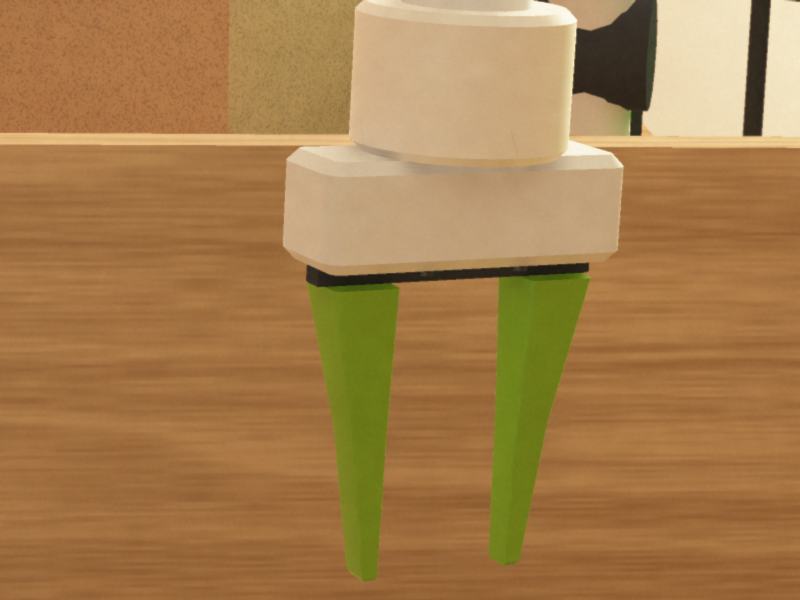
Q: Tell me how far into the scene the point at (262, 235) sits, measured from the camera. Reply in plain English.
A: 39.5 in.
Q: Taking 70 in as the threshold, is the point at (363, 564) beyond it from the camera? Answer yes or no.
A: No.
Q: Compute the depth of the point at (416, 146) in camera coordinates. Reply in plain English.
A: That's 31.5 in.
Q: Please tell me the depth of the point at (546, 215) as seen from the camera. Reply in plain English.
A: It's roughly 32.7 in from the lens.
Q: is the point at (215, 505) nearer to camera compared to the point at (117, 77)
Answer yes or no.
A: Yes.
Q: Tell me if the point at (340, 71) is nearer to the camera than 90 in. Answer yes or no.
A: Yes.
Q: Q: distance between the point at (340, 71) and the point at (363, 564)? Reply in plain English.
A: That's roughly 22.1 in.
